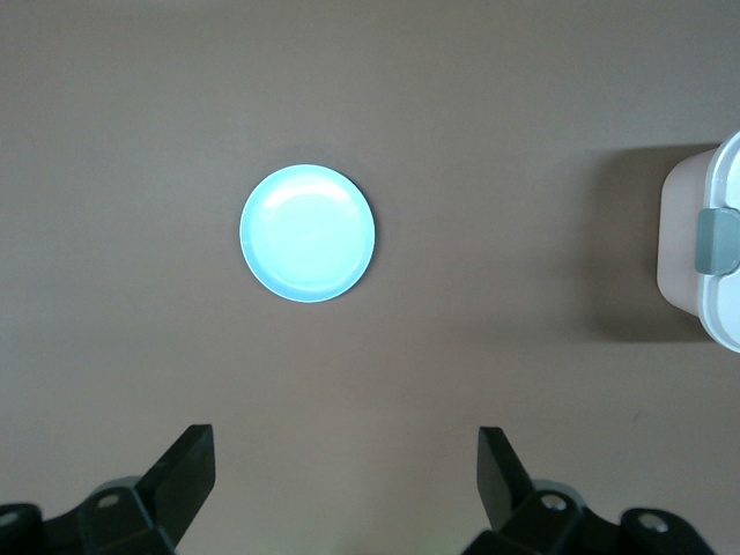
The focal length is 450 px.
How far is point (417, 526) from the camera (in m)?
0.675
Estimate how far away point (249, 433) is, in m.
0.674
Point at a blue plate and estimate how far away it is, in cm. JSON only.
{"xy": [308, 232], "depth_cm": 61.6}
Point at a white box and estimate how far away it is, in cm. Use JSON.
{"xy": [708, 257], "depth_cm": 43.6}
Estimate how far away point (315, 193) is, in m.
0.606
